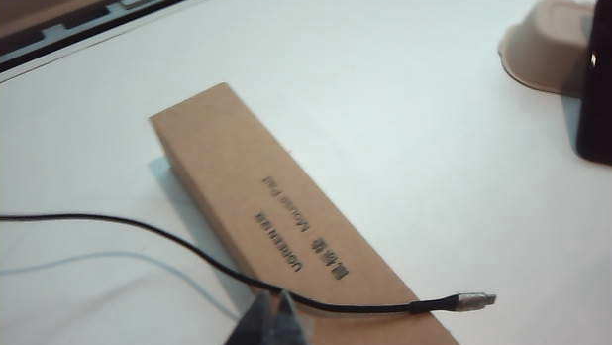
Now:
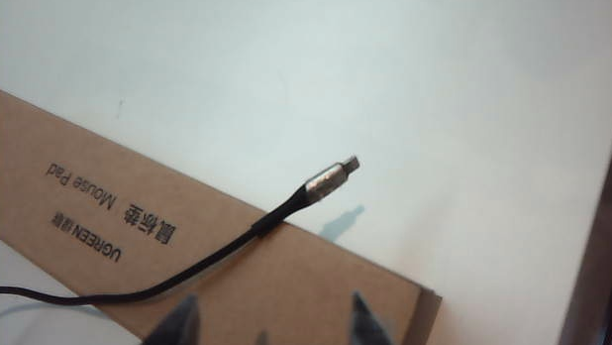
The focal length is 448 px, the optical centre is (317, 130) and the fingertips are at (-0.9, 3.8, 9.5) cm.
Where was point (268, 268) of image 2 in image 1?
[410, 338]
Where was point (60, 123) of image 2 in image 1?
[282, 152]
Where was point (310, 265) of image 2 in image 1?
out of view
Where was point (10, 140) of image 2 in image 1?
[241, 142]
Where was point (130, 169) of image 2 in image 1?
[326, 213]
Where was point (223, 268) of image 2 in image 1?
[376, 319]
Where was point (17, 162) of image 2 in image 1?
[242, 160]
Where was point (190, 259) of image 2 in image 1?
[353, 300]
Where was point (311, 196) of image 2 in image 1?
[458, 305]
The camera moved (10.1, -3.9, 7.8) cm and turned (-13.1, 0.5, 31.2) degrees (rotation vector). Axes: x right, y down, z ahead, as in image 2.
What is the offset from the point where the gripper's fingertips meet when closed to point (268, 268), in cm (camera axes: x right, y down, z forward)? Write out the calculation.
In image 1: (410, 338)
Lens distortion: small
Corrected for the turn = (410, 338) rotated by (13.1, -0.5, -31.2) degrees = (463, 158)
Disparity in x = 463 - 268 = 195 px
Pixels from centre = 463 - 317 = 146 px
Depth = (focal length * move right - pixels from centre * move ahead) / disparity = (448 * 10.1 - 146 * 7.8) / 195 = (4524.8 - 1138.8) / 195 = 3386 / 195 = 17.4 cm
Right of the camera = (x - centre x) * depth / focal length = (268 - 317) * 17.4 / 448 = -1.9 cm
Down from the camera = (y - centre y) * depth / focal length = (268 - 130) * 17.4 / 448 = 5.4 cm
Offset = (right, down, depth) - fingertips = (-1.9, 5.4, 17.4) - (-0.9, 3.8, 9.5) = (-1.0, 1.6, 7.9) cm
Between the fingers? no
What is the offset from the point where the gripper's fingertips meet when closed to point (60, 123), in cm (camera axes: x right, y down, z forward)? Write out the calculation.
In image 1: (282, 152)
Lens distortion: small
Corrected for the turn = (282, 152) rotated by (13.1, -0.5, -31.2) degrees = (267, 70)
Disparity in x = 267 - 60 = 207 px
Pixels from centre = 267 - 317 = -50 px
Depth = (focal length * move right - pixels from centre * move ahead) / disparity = (448 * 10.1 - (-50) * 7.8) / 207 = (4524.8 - (-390)) / 207 = 4914.8 / 207 = 23.7 cm
Right of the camera ≈ -13.4 cm
Down from the camera ≈ -0.3 cm
Offset = (right, down, depth) - fingertips = (-13.4, -0.3, 23.7) - (-0.9, 3.8, 9.5) = (-12.5, -4.1, 14.2) cm
Between the fingers? no
